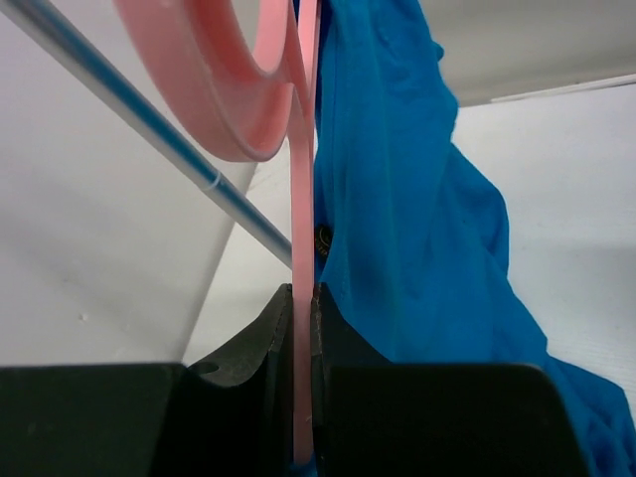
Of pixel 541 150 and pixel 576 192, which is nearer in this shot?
pixel 576 192

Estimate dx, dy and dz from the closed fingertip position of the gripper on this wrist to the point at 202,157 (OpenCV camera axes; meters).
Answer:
(-0.088, -0.085, 0.160)

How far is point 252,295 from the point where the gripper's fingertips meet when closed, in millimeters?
447

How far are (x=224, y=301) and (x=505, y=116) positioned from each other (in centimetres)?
48.5

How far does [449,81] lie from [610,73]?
20.1 cm

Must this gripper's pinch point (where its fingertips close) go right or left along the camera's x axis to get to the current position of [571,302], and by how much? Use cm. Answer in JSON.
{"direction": "right", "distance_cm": 26.1}

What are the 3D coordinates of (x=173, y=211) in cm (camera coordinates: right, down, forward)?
(-21.3, -4.4, 56.9)

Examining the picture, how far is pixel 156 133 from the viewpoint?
10.76 inches

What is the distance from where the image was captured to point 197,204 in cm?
60.7

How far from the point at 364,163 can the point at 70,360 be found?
45.9 centimetres

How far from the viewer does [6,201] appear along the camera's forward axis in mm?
392

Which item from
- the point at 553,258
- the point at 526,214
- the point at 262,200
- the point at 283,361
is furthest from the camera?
the point at 262,200

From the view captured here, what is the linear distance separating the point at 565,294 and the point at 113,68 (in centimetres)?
44.3

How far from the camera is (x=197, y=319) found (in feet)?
2.000

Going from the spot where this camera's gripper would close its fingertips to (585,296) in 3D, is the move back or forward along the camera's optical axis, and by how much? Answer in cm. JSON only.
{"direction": "forward", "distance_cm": 24.2}

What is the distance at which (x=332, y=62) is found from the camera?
152 mm

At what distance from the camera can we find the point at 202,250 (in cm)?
62.0

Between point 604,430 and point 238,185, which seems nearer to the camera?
point 604,430

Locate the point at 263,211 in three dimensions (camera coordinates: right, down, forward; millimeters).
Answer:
(-93, -50, 656)

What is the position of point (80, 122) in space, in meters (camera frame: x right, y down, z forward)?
(-0.278, -0.138, 0.452)

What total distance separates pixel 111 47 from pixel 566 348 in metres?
0.615

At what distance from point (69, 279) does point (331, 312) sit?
1.468 feet

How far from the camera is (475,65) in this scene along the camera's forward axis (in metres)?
0.548

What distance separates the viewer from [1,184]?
38.8cm

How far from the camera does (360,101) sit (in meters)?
0.157

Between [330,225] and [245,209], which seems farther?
[245,209]

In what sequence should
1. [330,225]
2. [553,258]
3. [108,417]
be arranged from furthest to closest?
[553,258], [330,225], [108,417]
